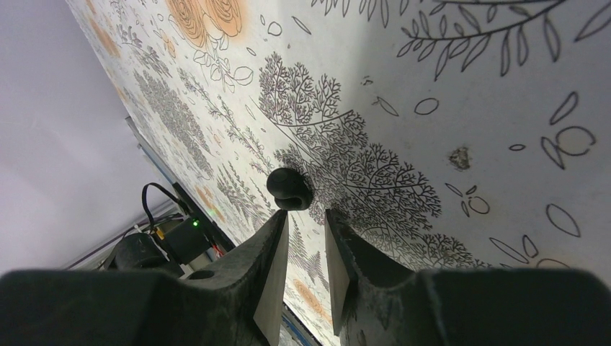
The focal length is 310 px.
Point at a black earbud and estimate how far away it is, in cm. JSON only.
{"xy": [287, 187], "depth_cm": 14.7}
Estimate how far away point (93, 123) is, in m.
0.606
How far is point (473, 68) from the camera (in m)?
0.064
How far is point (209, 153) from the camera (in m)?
0.265
